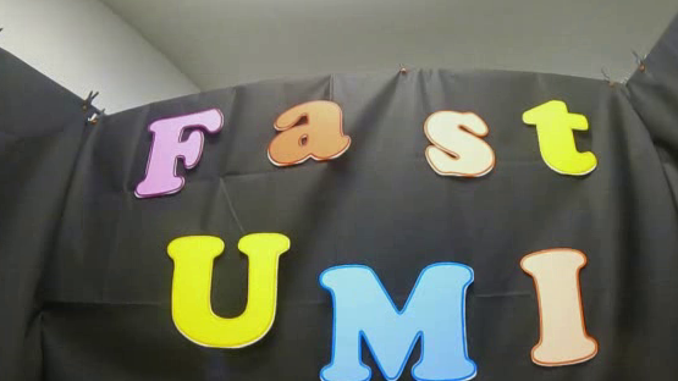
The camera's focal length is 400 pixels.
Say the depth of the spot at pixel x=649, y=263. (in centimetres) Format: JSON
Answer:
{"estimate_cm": 72.3}
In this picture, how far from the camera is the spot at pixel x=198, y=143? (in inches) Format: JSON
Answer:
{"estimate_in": 45.1}
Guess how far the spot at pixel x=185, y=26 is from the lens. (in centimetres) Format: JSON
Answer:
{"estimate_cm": 230.1}
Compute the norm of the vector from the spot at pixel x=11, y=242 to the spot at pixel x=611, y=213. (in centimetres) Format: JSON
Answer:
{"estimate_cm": 175.4}
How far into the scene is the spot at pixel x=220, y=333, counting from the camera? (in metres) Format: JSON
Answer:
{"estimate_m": 0.865}
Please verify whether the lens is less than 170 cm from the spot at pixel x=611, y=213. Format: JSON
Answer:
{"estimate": true}
